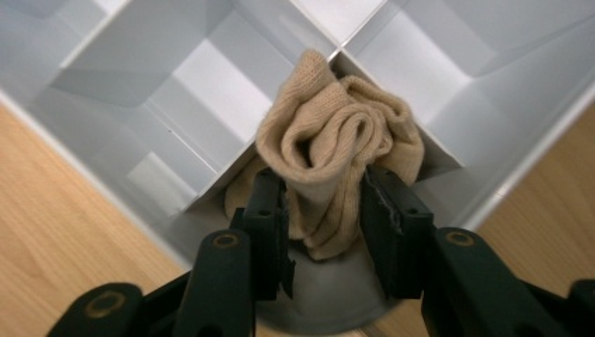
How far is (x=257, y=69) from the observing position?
15.6 cm

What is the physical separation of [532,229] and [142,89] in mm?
213

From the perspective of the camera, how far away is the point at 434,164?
117mm

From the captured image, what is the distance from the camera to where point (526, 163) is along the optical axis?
0.081 meters

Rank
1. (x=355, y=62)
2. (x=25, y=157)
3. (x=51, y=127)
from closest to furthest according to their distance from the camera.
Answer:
(x=51, y=127) < (x=355, y=62) < (x=25, y=157)

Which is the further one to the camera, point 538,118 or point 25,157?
point 25,157

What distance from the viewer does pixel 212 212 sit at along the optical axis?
4.26 inches

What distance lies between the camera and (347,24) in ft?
0.511

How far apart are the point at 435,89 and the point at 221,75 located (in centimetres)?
11.1

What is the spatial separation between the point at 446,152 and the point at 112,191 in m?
0.104

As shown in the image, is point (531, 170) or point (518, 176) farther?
point (531, 170)

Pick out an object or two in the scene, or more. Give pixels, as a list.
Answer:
- bunched beige cloth [337,148]

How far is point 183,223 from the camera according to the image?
0.096 meters

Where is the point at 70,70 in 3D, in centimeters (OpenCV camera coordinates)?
(-7.7, -3.4, 10.3)

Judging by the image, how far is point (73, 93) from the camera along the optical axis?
11.2 centimetres

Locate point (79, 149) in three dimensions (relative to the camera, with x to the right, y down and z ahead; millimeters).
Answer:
(-59, -5, 82)

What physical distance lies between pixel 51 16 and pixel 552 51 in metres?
0.225

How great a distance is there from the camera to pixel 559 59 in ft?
0.361
